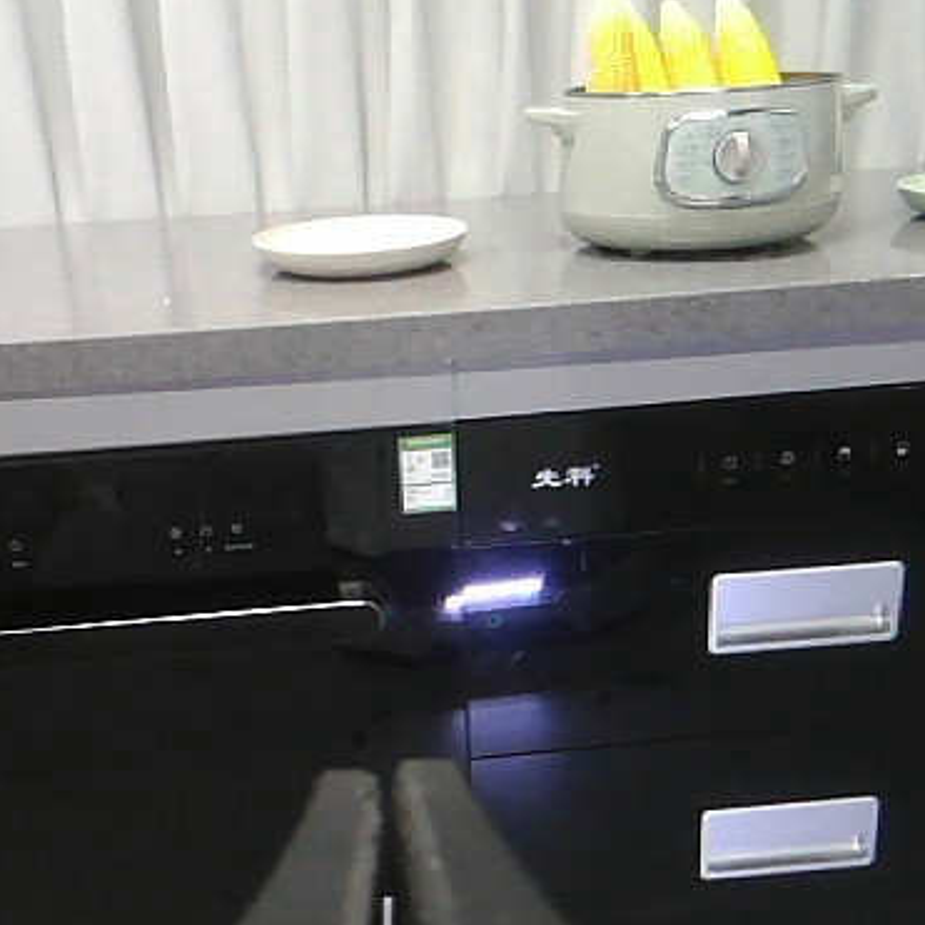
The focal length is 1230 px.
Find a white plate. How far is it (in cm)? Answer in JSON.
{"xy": [387, 255], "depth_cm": 104.0}
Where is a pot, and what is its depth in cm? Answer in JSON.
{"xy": [696, 168], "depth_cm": 99.5}
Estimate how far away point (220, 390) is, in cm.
94.7
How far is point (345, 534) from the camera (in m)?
1.00
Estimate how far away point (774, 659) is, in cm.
107.6
